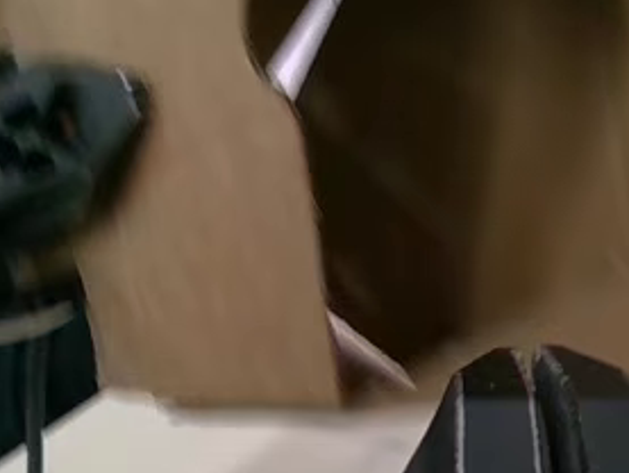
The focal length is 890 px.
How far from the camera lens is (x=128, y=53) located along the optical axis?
0.162 m

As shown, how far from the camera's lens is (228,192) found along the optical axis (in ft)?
0.469

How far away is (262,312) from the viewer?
0.140 meters

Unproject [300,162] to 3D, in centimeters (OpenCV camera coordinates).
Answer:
(-0.1, -1.0, 12.7)

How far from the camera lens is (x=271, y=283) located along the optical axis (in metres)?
0.136

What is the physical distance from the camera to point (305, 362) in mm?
132

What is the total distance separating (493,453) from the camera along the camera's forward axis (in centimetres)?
6.8

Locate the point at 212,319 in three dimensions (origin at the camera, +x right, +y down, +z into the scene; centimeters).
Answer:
(-1.7, 1.4, 15.4)

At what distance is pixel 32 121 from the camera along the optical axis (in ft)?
0.565

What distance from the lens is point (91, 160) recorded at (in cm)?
17.2

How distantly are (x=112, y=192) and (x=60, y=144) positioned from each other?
1.2 cm

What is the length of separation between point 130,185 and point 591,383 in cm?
11.1

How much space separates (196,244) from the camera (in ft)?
0.506

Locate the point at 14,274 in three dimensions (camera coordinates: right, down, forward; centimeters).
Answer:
(-5.9, 0.8, 18.9)
